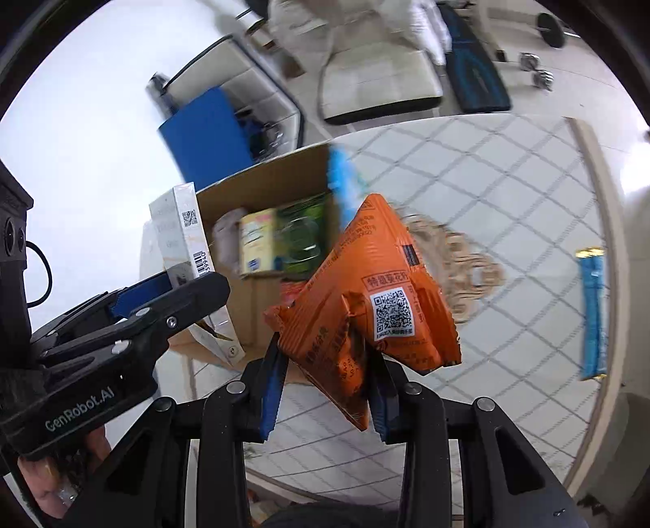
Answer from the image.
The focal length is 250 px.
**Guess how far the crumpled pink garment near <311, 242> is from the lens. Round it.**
Not found

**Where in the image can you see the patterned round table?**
<508, 183>

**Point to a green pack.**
<303, 236>

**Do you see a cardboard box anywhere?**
Yes

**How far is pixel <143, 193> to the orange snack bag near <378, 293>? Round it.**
92 cm

